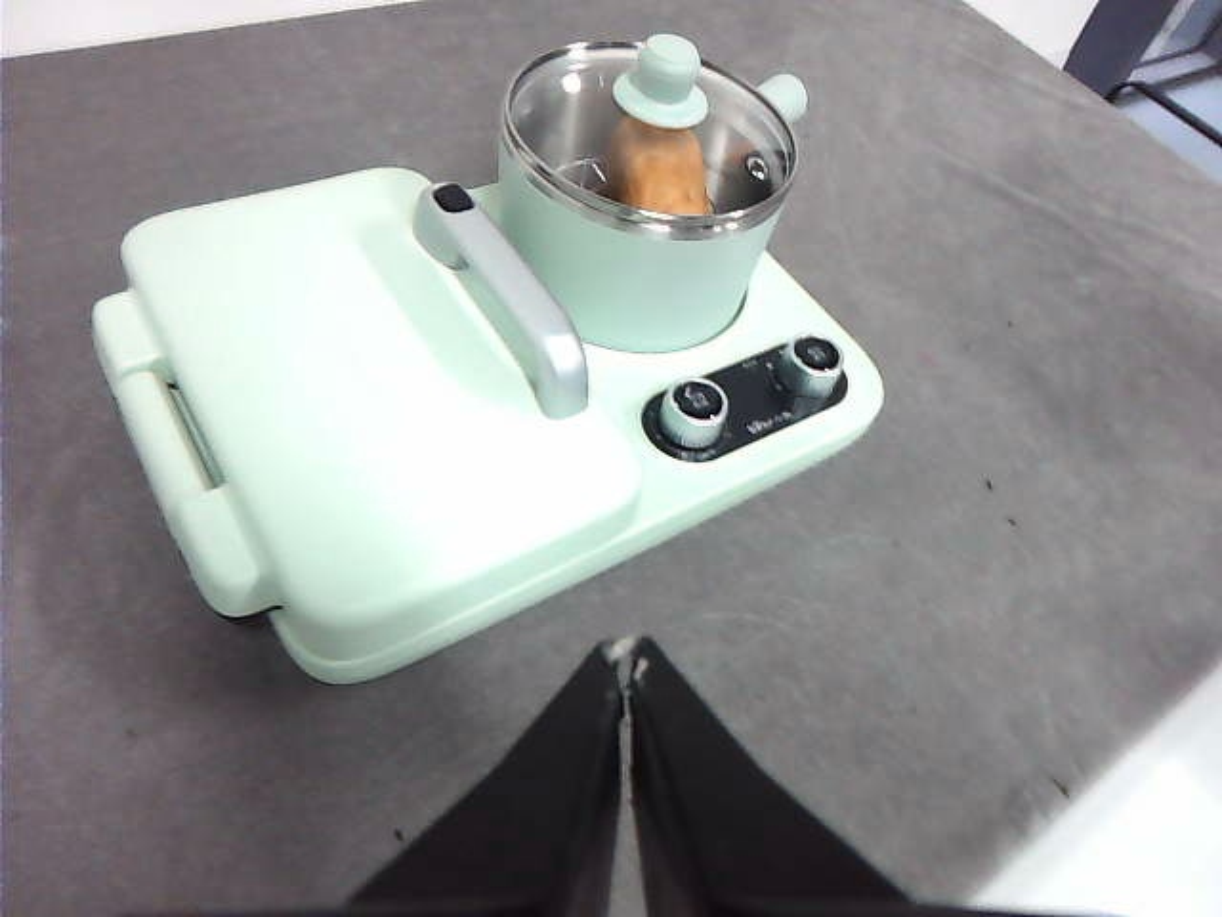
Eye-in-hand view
The knob seen at (694, 411) — depth in inches? Round it. Say it as you would aloud. Seventeen inches.
